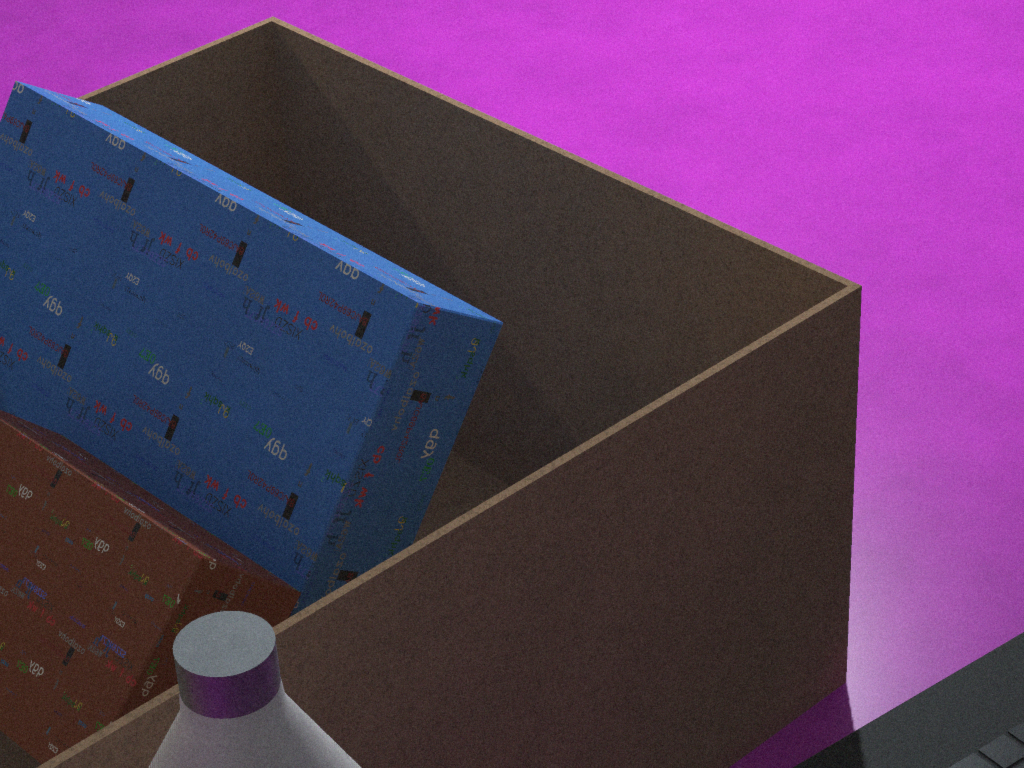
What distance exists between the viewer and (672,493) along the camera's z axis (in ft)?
3.258

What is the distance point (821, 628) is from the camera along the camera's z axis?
3.669 ft

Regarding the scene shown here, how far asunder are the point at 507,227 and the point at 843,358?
22.0cm

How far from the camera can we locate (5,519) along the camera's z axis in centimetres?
100.6

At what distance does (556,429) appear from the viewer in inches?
48.74

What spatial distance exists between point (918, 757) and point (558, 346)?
270 millimetres

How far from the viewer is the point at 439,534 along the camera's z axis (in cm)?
90.1

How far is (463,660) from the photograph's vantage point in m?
0.938

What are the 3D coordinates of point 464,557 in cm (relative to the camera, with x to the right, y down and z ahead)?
(-1.8, 6.5, 91.4)

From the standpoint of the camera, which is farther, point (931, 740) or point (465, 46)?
point (465, 46)

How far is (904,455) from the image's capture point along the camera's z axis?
51.29 inches

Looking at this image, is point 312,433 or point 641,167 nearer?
point 312,433

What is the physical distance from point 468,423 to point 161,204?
0.915ft

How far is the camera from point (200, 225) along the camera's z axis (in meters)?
1.054

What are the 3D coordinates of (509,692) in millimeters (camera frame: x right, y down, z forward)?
(-1, 122, 967)

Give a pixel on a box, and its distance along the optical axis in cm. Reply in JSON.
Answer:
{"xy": [224, 344], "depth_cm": 103.5}

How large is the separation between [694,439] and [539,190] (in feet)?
0.717

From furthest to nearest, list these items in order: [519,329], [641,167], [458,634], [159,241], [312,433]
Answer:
[641,167]
[519,329]
[159,241]
[312,433]
[458,634]
